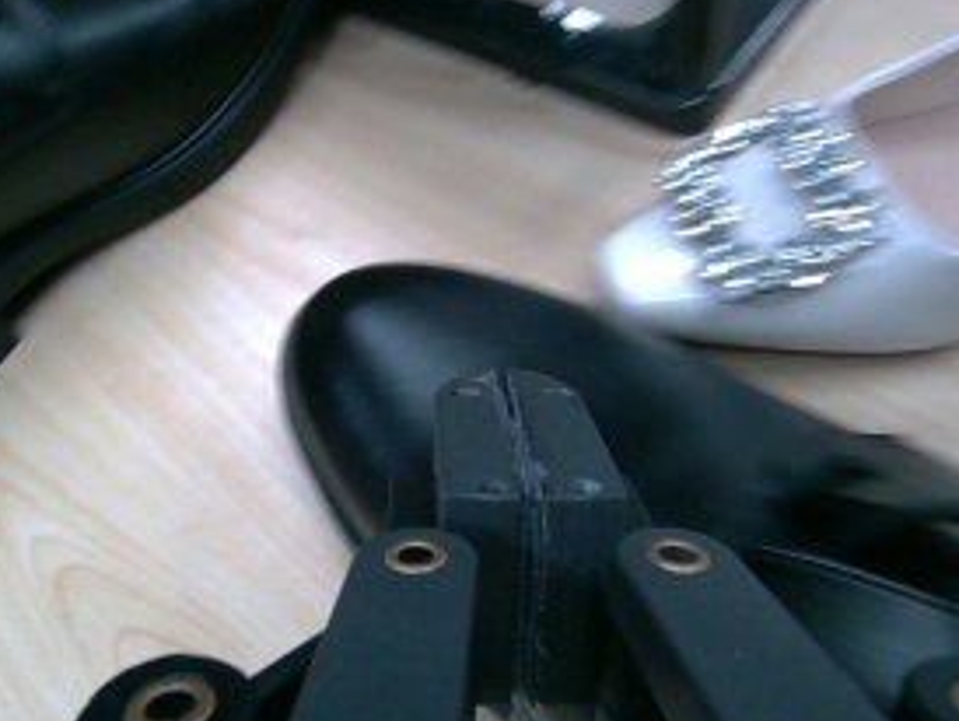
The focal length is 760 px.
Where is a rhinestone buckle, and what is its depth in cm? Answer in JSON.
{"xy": [747, 267], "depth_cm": 18.8}
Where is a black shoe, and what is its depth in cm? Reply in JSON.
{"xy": [922, 572], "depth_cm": 10.7}
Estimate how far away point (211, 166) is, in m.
0.283
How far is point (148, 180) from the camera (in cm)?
27.1
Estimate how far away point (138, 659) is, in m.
0.204
